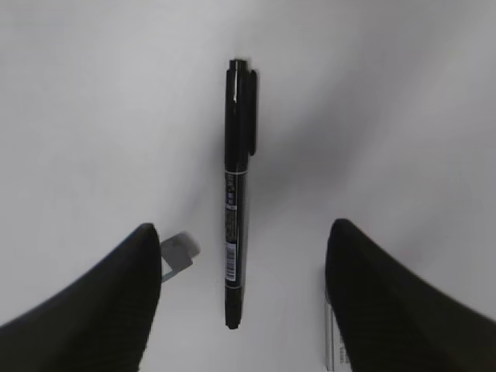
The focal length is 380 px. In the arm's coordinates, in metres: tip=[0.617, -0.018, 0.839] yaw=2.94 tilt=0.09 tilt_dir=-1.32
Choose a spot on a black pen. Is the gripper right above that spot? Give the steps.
Black pen: at (240, 139)
Where the gripper would land: (248, 182)
Gap right in the picture ≈ -0.003 m
Gap up in the picture ≈ 0.022 m
Picture right, in the arm's axes = (cos(yaw), sin(yaw)) = (cos(2.94), sin(2.94)) = (-0.980, 0.200)
Picture up, in the arm's axes = (-sin(yaw), cos(yaw)) = (-0.200, -0.980)
Move = gap right * picture right + gap up * picture up = -0.003 * (-0.980, 0.200) + 0.022 * (-0.200, -0.980) = (-0.001, -0.022) m
New position = tip + move = (0.617, -0.018) + (-0.001, -0.022) = (0.616, -0.040) m
Length of the move = sqrt((-0.001)^2 + (-0.022)^2) = 0.022 m
Lined up (within 0.02 m)? 0.022 >= 0.02, so no
